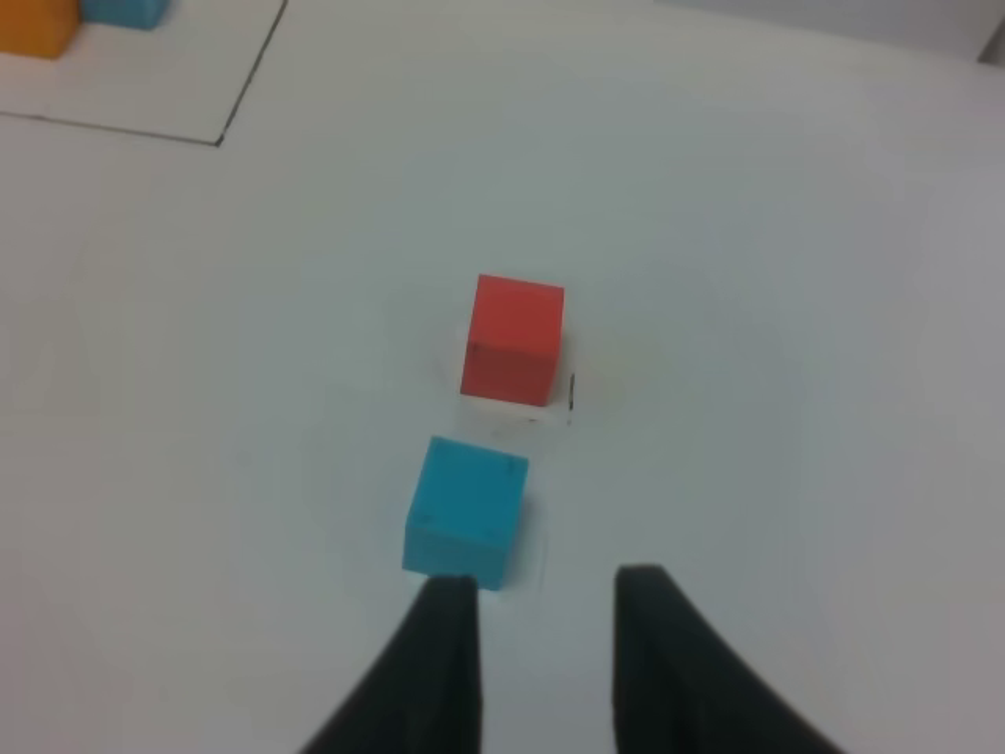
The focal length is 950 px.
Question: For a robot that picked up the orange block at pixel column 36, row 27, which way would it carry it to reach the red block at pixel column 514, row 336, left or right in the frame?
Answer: right

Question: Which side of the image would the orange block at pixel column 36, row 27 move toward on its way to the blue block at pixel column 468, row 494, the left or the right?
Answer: right

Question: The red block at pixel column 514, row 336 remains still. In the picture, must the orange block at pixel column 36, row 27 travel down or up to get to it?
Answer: down

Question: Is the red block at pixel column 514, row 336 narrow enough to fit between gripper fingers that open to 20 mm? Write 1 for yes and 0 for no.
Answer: 0

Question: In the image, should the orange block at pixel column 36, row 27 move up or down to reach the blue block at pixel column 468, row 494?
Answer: down

